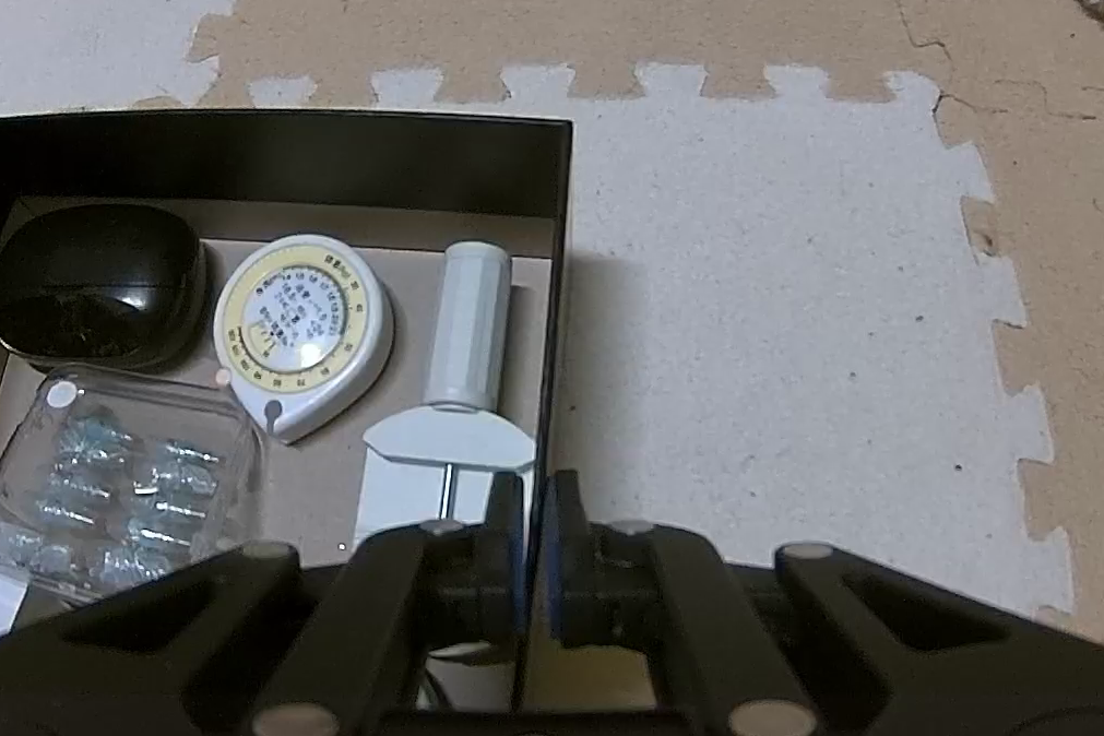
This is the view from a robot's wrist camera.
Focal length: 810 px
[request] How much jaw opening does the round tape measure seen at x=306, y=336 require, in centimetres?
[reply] I'd put it at 5.2 cm.
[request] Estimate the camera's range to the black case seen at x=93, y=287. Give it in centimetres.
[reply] It's 21.8 cm away.
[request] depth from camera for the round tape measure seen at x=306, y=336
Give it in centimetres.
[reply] The round tape measure seen at x=306, y=336 sits about 21.9 cm away.
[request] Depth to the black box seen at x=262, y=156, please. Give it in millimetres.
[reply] Somewhere near 213 mm.
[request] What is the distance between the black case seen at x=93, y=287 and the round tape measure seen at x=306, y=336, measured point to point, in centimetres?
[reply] About 7.1 cm, straight-line.
